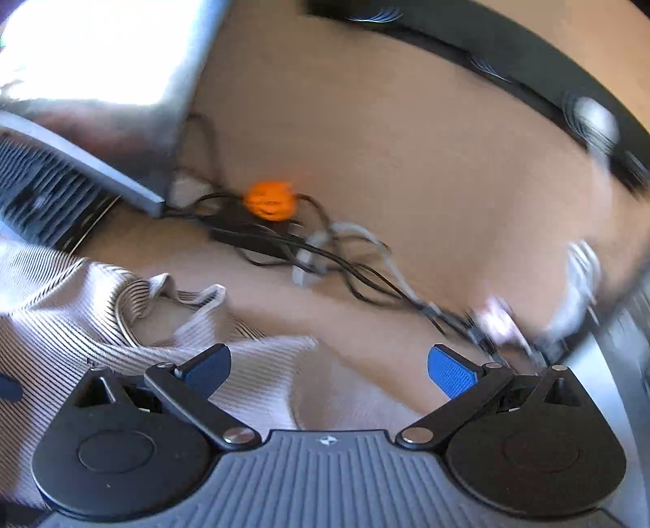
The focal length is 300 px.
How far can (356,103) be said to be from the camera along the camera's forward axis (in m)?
0.309

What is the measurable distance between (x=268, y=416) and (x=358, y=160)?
0.948ft

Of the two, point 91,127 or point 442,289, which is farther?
point 442,289

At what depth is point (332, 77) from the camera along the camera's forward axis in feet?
0.982

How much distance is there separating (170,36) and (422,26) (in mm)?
246

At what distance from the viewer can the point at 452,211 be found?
0.337m

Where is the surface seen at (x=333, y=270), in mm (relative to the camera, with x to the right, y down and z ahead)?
(6, -5, 379)

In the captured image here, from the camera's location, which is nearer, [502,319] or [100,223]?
[100,223]

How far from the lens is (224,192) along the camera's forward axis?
38.2 cm

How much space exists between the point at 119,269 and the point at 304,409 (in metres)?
0.194

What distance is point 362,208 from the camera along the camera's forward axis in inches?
14.48

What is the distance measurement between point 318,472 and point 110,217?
0.396 meters

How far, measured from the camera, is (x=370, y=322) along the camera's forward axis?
0.334 metres

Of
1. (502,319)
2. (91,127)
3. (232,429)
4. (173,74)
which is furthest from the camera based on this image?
(502,319)

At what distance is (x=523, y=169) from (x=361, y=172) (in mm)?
197

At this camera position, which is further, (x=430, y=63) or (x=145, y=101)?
(x=430, y=63)

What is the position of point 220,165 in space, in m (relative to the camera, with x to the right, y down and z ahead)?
(-0.155, -0.158, 0.399)

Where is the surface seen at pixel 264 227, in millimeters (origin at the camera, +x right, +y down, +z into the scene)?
(-75, -55, 349)

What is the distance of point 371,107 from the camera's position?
0.307 m

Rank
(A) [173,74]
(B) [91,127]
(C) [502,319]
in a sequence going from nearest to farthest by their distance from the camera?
(A) [173,74] < (B) [91,127] < (C) [502,319]

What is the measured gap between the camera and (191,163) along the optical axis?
410mm

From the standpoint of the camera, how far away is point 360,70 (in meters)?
0.287

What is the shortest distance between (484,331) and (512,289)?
0.070m
